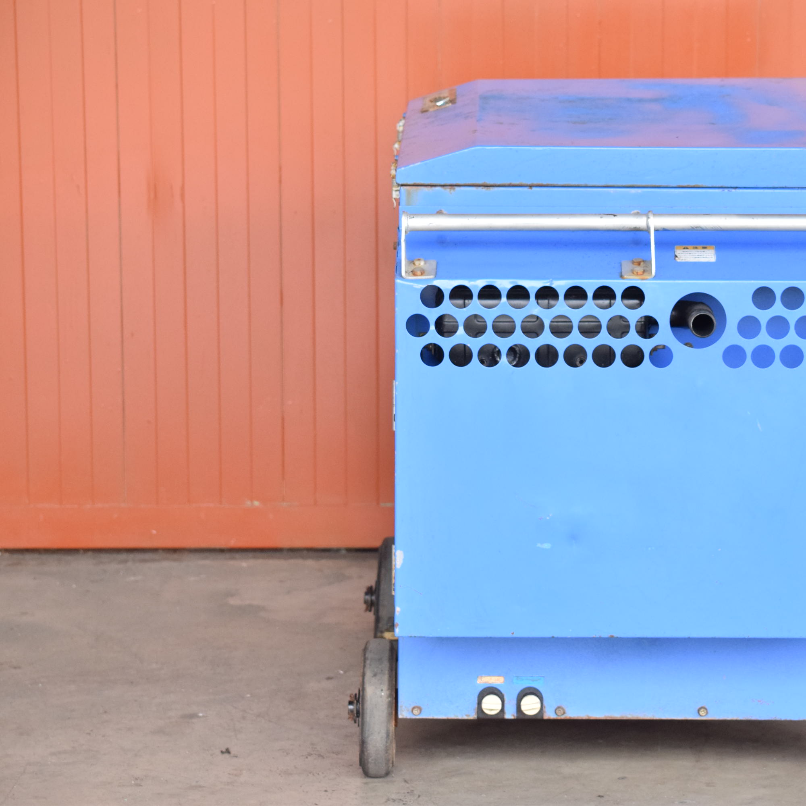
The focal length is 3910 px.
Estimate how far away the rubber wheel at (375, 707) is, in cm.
564.0
